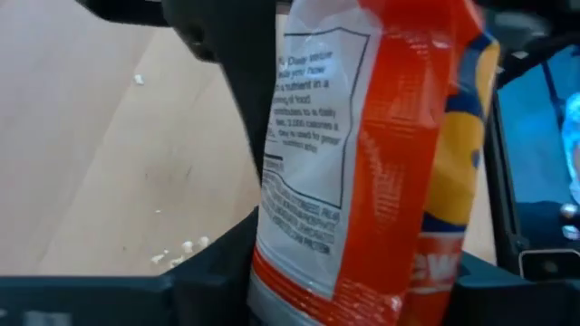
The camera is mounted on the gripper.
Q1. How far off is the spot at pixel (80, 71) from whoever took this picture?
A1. Approximately 198 millimetres

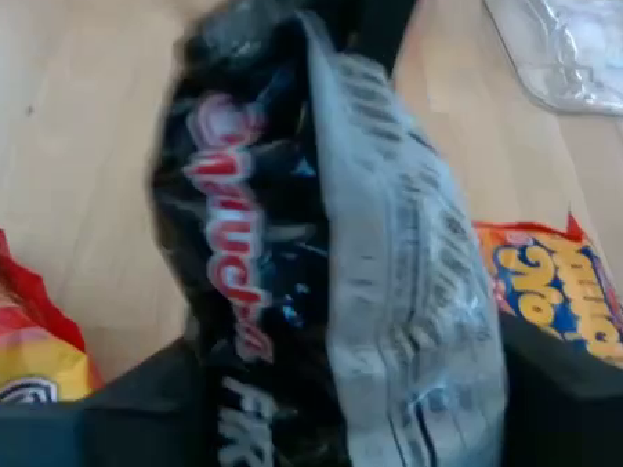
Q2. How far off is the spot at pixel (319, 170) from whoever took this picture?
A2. Approximately 61 millimetres

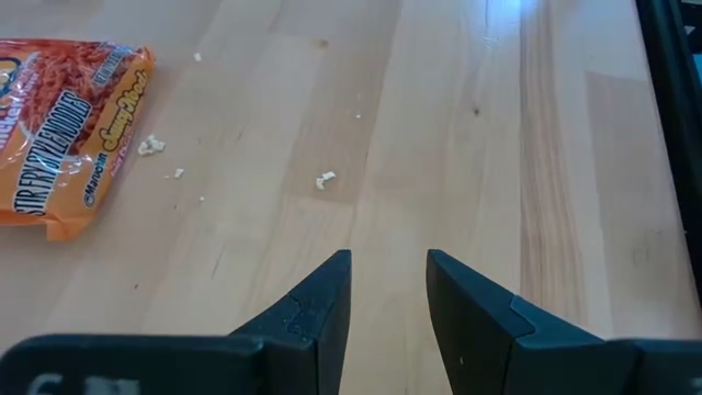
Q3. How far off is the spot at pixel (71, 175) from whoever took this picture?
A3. Approximately 180 millimetres

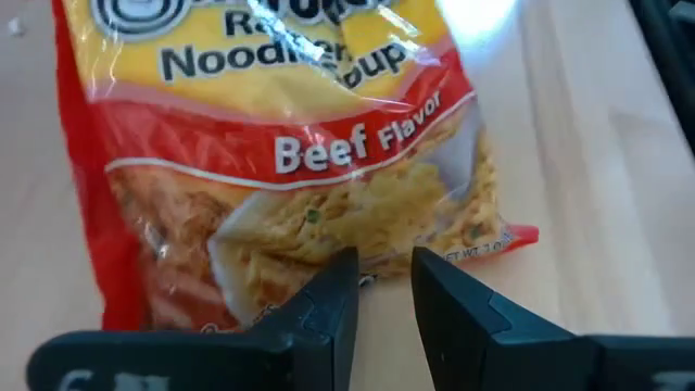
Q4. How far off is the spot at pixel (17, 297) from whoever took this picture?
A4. Approximately 98 millimetres

